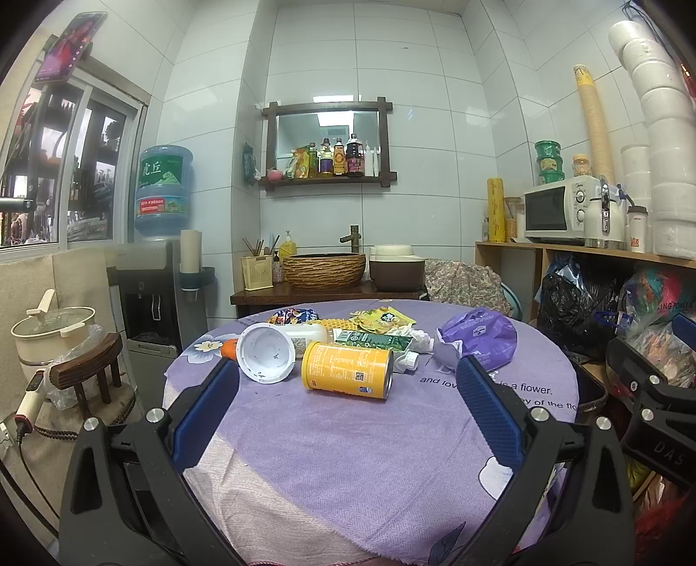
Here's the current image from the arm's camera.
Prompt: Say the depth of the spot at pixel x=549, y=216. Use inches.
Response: Its depth is about 35 in.

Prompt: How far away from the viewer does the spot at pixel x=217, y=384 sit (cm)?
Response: Roughly 9 cm.

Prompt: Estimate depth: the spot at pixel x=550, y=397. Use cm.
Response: 27 cm, roughly.

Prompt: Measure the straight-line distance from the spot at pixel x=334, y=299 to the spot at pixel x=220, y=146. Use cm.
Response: roughly 88 cm

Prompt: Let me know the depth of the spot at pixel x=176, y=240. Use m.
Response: Close to 0.86 m.

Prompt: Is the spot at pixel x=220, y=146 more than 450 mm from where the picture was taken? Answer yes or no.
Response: Yes

